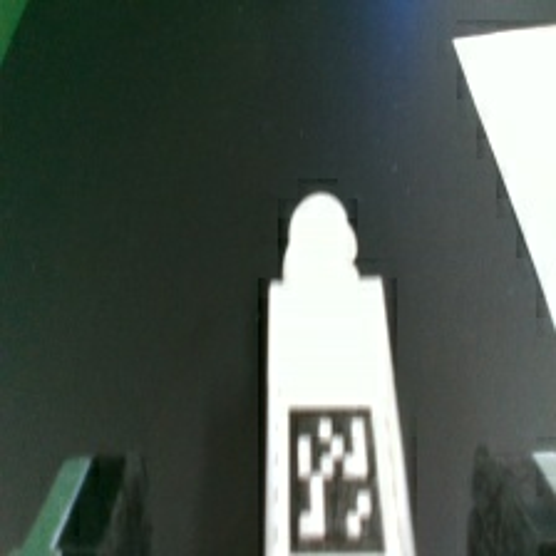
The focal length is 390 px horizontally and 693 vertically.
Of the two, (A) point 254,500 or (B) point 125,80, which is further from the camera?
(B) point 125,80

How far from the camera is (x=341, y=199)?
162 millimetres

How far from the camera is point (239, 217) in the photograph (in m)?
0.16

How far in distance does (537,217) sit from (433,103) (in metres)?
0.05

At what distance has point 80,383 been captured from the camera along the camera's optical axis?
13.6cm

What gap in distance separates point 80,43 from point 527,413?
0.23 m

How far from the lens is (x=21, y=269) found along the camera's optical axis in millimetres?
158

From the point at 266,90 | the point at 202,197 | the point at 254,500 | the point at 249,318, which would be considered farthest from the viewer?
the point at 266,90

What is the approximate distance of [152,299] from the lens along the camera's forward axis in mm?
148

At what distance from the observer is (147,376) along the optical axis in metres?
0.14

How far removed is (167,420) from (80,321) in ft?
0.15

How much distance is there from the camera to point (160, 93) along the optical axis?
0.645 ft

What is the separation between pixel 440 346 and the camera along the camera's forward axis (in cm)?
13.4

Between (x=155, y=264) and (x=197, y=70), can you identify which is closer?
(x=155, y=264)

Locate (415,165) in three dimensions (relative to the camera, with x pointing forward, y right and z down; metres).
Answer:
(0.167, 0.057, -0.026)

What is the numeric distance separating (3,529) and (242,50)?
0.15m

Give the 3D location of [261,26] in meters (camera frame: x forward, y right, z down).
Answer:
(0.213, -0.011, -0.076)

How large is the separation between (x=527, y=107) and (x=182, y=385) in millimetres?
163

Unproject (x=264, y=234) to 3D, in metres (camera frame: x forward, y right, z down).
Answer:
(0.157, -0.007, -0.009)

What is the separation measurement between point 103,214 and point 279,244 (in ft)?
0.25

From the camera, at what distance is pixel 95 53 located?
213 millimetres

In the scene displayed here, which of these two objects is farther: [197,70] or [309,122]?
[197,70]

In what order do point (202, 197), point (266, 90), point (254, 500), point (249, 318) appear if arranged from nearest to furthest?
point (254, 500) < point (249, 318) < point (202, 197) < point (266, 90)
